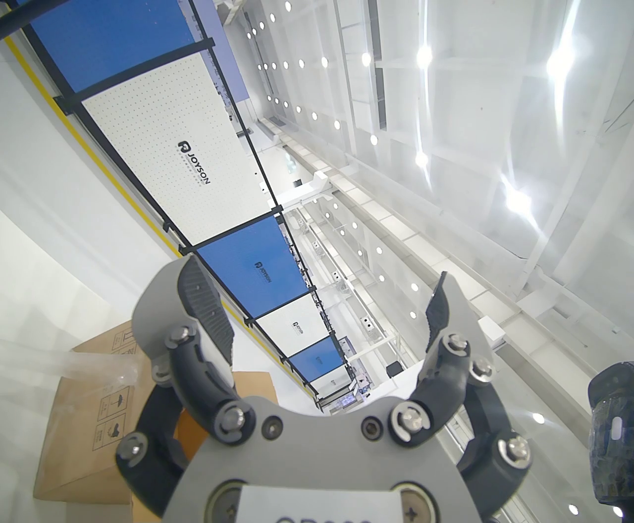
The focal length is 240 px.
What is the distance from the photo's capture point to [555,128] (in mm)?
3278

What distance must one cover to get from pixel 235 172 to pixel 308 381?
16.089 feet

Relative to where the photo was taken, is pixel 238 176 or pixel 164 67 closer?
pixel 164 67

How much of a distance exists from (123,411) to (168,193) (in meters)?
2.321

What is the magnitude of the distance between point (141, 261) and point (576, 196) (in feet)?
19.037

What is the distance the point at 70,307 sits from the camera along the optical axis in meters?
0.440

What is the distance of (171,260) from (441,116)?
575.3 centimetres

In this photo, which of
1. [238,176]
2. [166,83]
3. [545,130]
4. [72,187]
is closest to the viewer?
[72,187]

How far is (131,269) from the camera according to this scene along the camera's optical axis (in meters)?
1.625

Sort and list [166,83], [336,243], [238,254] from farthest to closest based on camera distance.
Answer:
[336,243], [238,254], [166,83]

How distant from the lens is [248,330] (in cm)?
359.2

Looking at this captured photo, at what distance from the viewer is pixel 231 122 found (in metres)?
1.995

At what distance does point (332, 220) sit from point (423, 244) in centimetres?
348.0

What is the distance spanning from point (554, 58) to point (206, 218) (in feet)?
16.418

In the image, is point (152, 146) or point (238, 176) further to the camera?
point (238, 176)

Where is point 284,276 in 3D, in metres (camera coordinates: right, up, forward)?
(-0.540, -0.209, 3.420)

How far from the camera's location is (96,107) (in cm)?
155.0

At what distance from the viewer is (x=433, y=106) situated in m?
4.914

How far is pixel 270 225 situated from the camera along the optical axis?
2.806 m

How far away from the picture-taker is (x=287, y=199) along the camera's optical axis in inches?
328.42

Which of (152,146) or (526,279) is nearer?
(152,146)

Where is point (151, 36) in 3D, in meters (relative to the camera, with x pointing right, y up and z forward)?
(-1.146, 1.505, 1.438)

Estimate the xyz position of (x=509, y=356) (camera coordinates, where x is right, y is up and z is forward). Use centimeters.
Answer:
(442.9, -225.4, 535.4)
